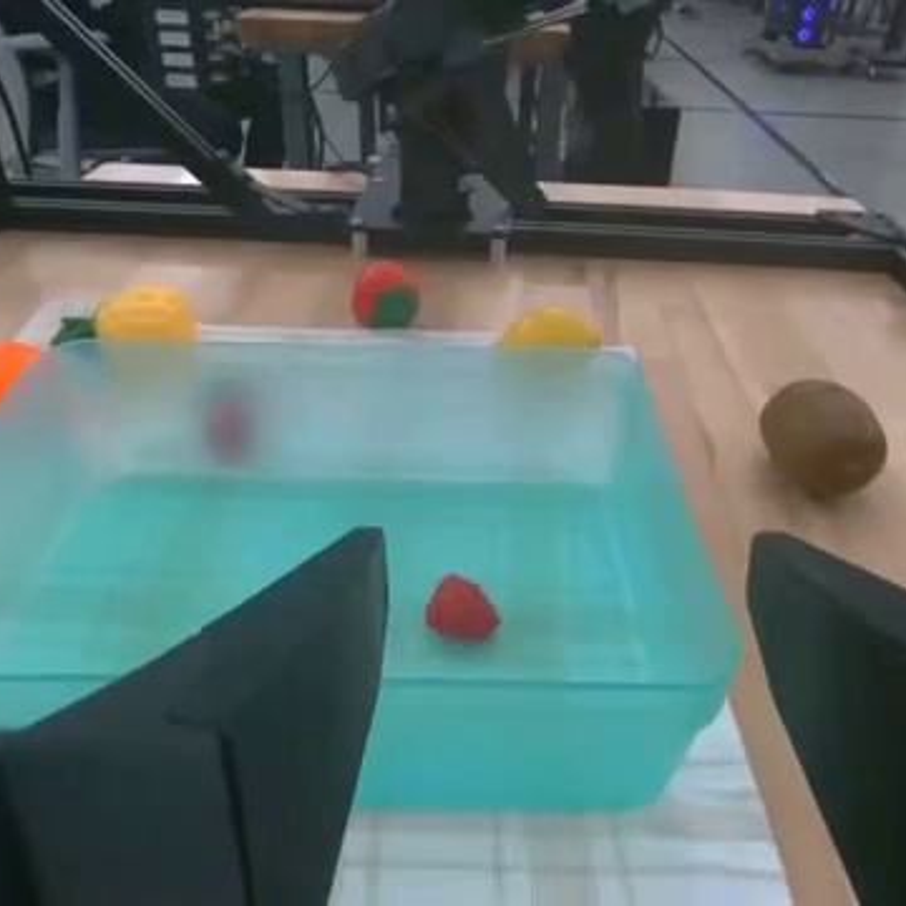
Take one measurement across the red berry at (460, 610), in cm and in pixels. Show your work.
True span ≈ 2.6 cm
Edges: (432, 596), (495, 628)
Apparent span = √((495 − 432)² + (628 − 596)²) = 71 px
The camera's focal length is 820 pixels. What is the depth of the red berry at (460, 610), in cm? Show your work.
Depth = focal length × true span ÷ apparent span = 820 × 2.6 ÷ 71 = 30.0 cm
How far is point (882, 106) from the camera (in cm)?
469.1
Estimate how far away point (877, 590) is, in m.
0.085
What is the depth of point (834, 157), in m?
4.042
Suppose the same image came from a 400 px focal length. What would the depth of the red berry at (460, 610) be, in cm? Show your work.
Depth = focal length × true span ÷ apparent span = 400 × 2.6 ÷ 71 = 14.6 cm
